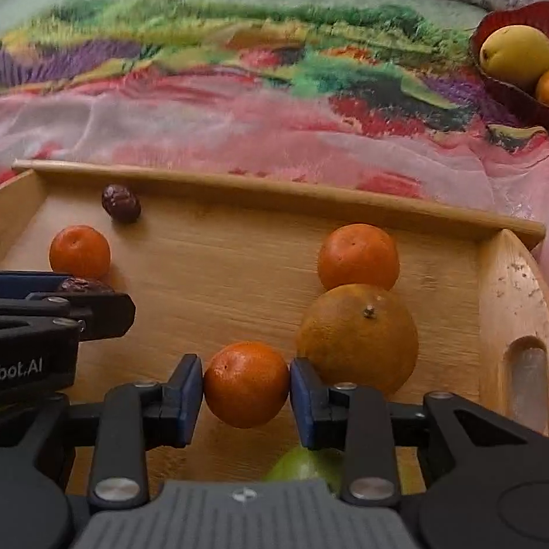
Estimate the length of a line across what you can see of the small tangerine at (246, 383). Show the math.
True size ~ 2.9 cm
Endpoints: (246, 341), (246, 428)
Apparent size = 428 - 341 = 87 px
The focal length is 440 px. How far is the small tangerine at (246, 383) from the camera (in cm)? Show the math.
Depth = focal length * true size / apparent size = 440 * 2.9 / 87 = 14.7 cm
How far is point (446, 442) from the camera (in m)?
0.068
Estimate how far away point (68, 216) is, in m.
0.278
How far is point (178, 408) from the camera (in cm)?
9.9
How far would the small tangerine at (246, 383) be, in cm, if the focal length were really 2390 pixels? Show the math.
Depth = focal length * true size / apparent size = 2390 * 2.9 / 87 = 79.7 cm
